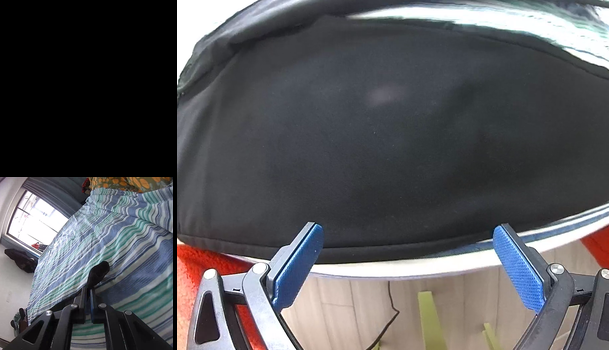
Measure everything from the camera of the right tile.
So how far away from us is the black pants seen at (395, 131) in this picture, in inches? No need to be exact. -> 5
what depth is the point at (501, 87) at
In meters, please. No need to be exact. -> 0.13
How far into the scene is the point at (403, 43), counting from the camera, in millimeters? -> 141
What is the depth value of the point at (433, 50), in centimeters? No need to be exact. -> 14
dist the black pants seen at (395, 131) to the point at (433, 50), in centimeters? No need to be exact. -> 8
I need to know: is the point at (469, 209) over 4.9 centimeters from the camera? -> Yes.
